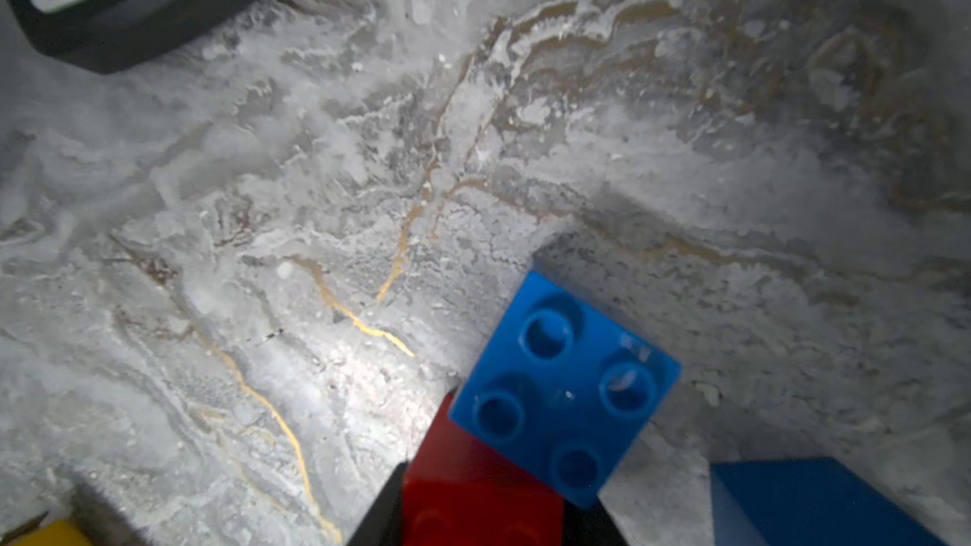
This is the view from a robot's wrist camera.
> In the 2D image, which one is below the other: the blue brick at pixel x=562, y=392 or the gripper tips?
the gripper tips
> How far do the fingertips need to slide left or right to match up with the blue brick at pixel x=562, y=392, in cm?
right by 1.3 centimeters
